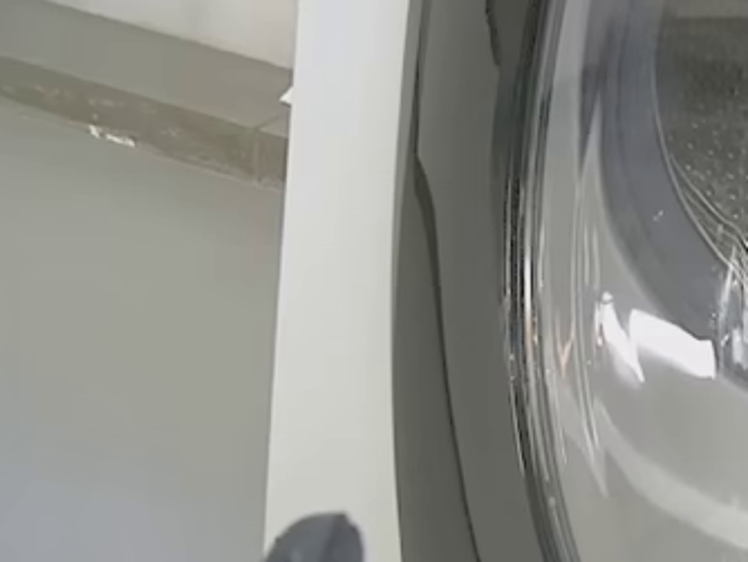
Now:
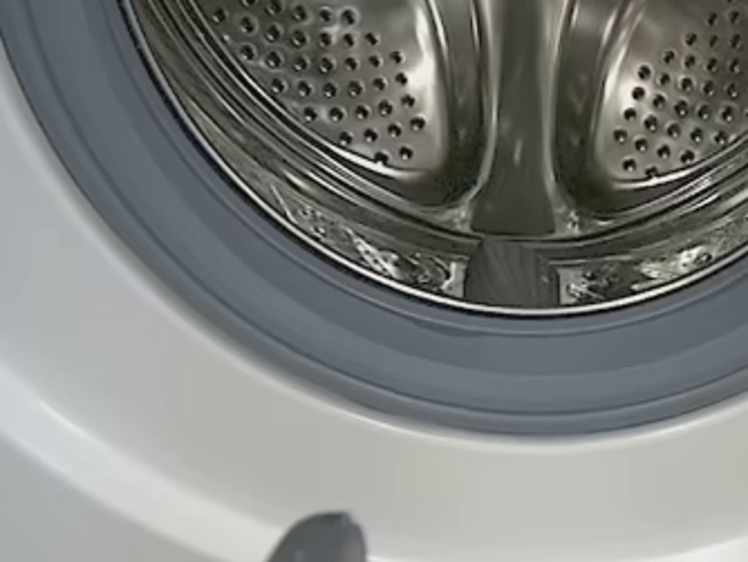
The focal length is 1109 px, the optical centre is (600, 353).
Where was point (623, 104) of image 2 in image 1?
out of view
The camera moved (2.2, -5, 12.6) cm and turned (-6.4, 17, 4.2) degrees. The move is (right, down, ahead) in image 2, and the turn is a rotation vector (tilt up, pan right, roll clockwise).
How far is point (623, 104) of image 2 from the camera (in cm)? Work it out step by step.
Same point in image 1: out of view, so can't triangulate
Depth by eye ≈ 65.8 cm
